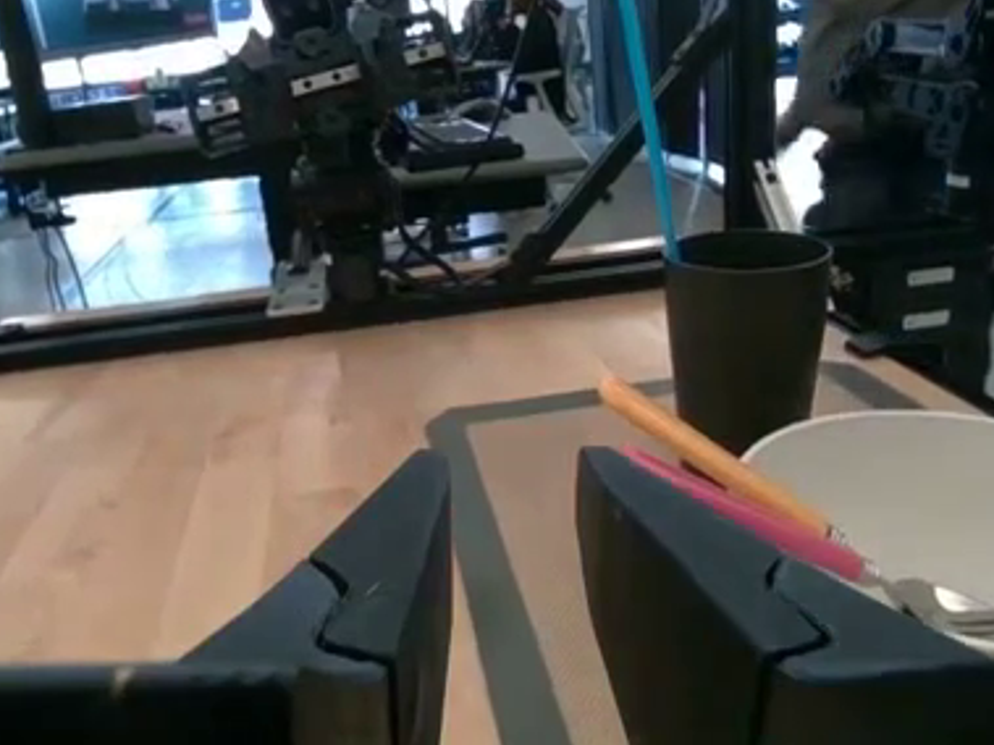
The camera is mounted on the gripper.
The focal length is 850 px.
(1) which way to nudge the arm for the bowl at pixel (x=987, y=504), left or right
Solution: Right
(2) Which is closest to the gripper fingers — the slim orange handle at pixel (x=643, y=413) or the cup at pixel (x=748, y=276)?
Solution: The slim orange handle
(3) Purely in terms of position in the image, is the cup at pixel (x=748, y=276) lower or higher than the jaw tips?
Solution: Higher
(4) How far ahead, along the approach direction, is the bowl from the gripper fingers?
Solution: 20.2cm
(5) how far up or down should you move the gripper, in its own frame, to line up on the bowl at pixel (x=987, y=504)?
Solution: 12.9cm down
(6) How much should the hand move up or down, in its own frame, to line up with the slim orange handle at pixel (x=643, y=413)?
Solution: 7.8cm down
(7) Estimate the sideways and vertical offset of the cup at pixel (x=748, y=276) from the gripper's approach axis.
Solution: 13.0cm right and 5.0cm down
